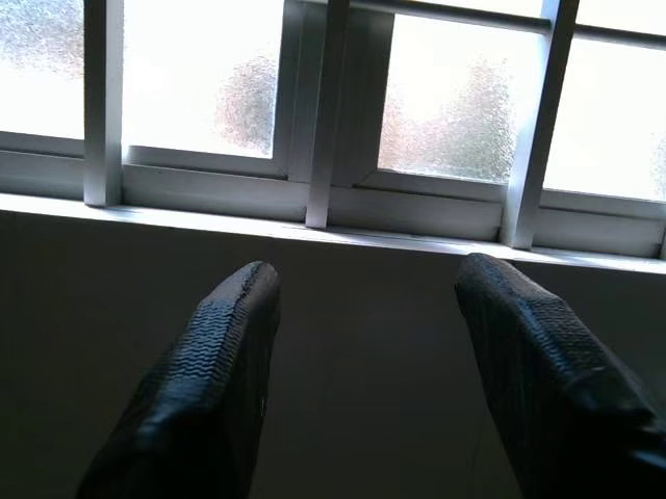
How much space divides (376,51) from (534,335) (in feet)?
1.172

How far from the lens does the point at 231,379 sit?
62 millimetres

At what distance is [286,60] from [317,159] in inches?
3.91

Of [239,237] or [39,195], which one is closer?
[239,237]

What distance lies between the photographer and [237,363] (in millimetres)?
65

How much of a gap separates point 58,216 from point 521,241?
0.378m

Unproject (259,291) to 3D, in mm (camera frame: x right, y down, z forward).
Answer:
(-15, 9, 85)

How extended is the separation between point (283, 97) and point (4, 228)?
0.244 metres

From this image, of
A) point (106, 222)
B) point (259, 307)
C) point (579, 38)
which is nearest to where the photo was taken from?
point (259, 307)

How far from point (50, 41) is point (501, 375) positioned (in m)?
0.471

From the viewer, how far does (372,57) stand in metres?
0.372

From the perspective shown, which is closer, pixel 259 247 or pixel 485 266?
pixel 485 266

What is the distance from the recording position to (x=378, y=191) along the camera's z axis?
0.389m

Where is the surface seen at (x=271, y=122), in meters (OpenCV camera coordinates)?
(-0.058, -0.115, 0.392)

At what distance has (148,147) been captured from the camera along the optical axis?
1.268 feet

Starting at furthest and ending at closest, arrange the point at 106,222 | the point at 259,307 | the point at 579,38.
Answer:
1. the point at 579,38
2. the point at 106,222
3. the point at 259,307

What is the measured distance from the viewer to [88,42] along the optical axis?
1.116ft

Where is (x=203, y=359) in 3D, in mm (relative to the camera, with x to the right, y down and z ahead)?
(-19, 17, 62)

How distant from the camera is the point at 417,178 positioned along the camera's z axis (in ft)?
1.290

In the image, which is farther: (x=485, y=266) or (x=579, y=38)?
(x=579, y=38)

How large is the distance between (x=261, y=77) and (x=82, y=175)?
18.7cm

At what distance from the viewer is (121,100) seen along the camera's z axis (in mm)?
367

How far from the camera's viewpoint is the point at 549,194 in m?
0.399
